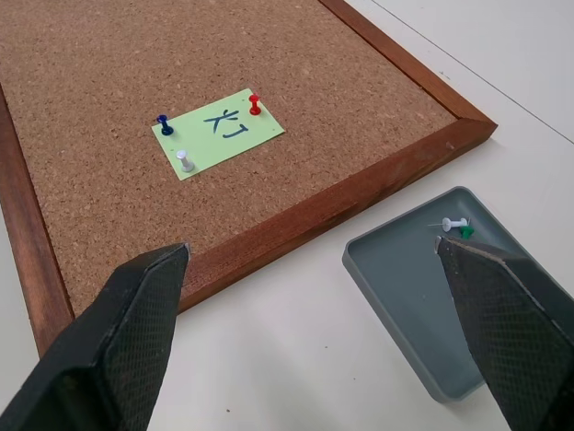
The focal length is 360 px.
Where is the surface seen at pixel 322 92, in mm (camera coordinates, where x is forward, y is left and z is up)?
(258, -25, 87)

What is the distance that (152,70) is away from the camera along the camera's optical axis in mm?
263

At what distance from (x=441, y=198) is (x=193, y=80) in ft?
0.61

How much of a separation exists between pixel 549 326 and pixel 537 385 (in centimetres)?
1.2

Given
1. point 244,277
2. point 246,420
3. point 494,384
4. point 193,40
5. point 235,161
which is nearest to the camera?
point 494,384

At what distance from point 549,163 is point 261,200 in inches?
8.25

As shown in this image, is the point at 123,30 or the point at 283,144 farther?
the point at 123,30

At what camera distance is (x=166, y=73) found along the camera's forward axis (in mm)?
262

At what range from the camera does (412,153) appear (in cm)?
23.0

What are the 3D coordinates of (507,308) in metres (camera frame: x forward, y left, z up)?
(0.073, -0.044, -0.019)

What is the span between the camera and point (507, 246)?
0.690 ft

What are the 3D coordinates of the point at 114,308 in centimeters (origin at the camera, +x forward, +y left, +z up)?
(6.5, 3.1, -1.7)

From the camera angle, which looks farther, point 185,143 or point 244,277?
point 185,143

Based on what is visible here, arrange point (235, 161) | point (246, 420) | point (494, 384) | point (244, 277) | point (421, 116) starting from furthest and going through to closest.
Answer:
1. point (421, 116)
2. point (235, 161)
3. point (244, 277)
4. point (246, 420)
5. point (494, 384)

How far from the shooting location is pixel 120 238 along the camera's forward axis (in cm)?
19.5

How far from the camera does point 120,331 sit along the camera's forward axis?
62 mm

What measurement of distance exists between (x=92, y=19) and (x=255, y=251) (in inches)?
9.91

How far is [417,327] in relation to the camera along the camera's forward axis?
18.9cm

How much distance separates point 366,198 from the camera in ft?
0.70

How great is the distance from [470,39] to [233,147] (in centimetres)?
25.6

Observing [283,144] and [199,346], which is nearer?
[199,346]

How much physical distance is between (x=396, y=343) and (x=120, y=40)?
0.955ft

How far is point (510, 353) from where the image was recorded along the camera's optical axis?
0.238 ft
